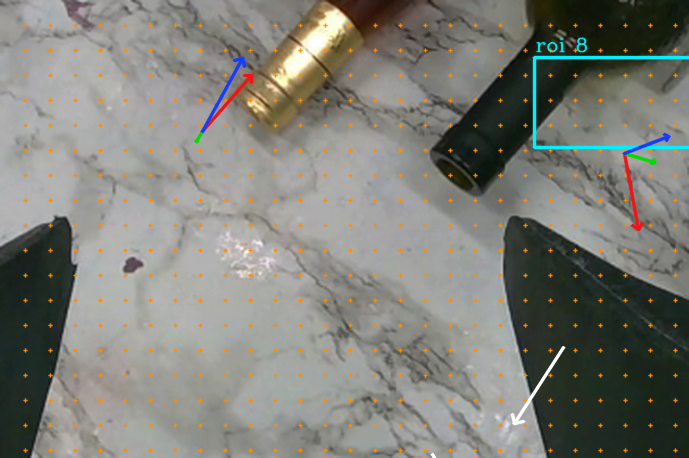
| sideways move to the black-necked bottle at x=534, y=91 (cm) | 10.0 right |
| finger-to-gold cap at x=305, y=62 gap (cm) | 20.3 |
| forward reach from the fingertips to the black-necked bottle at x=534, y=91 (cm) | 13.7 |
